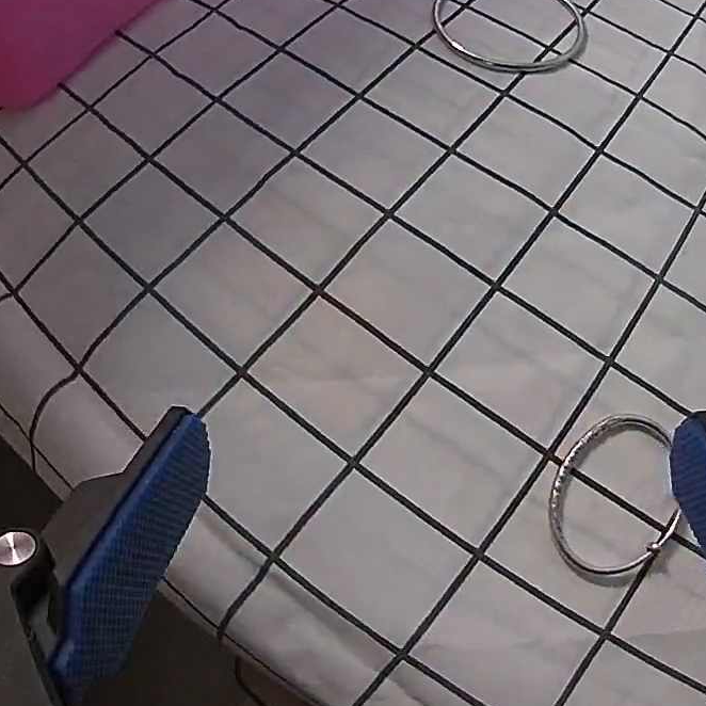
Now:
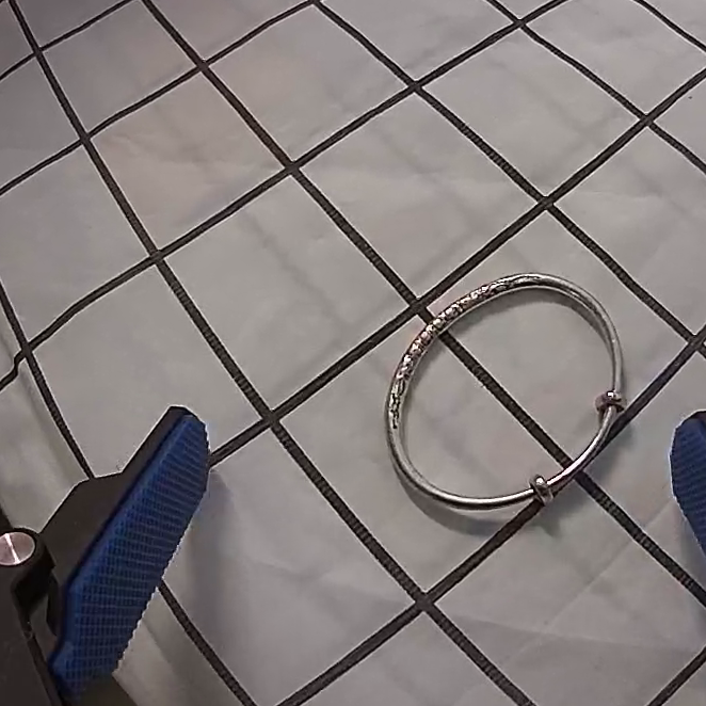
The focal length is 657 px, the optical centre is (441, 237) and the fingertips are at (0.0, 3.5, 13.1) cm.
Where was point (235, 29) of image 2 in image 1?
[331, 252]
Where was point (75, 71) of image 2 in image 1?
[201, 306]
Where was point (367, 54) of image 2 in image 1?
[451, 263]
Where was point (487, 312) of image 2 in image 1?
[593, 448]
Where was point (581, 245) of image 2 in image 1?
[639, 386]
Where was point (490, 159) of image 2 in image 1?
[565, 336]
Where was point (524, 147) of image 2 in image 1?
[585, 322]
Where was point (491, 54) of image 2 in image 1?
[543, 247]
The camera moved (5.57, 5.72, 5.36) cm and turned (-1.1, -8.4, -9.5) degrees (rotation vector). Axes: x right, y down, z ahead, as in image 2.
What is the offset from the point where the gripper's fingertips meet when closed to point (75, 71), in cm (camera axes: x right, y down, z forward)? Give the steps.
Same point in image 1: (201, 306)
Lens distortion: too large to triangulate
Estimated depth ≈ 17.0 cm
Right of the camera ≈ -11.0 cm
Down from the camera ≈ -4.9 cm
Offset = (right, down, depth) - fingertips = (-11.0, -4.9, 17.0) - (0.0, 3.5, 13.1) = (-11.0, -8.4, 3.9) cm
Between the fingers? no
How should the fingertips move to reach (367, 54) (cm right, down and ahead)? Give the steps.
Same point in image 1: (451, 263)
Lens distortion: small
Corrected for the turn = (451, 263) rotated by (1.1, 8.4, 9.5) degrees = (544, 260)
Disparity in y = 260 - 54 = 206 px
Pixels from centre = 260 - 237 = 23 px
Depth = (focal length * move down - pixels from centre * move ahead) / disparity = (657 * 5.72 - 23 * 5.36) / 206 = (3758.04 - 123.28) / 206 = 3634.76 / 206 = 17.6 cm
Right of the camera ≈ -2.1 cm
Down from the camera ≈ -5.1 cm
Offset = (right, down, depth) - fingertips = (-2.1, -5.1, 17.6) - (0.0, 3.5, 13.1) = (-2.1, -8.6, 4.5) cm
Between the fingers? no
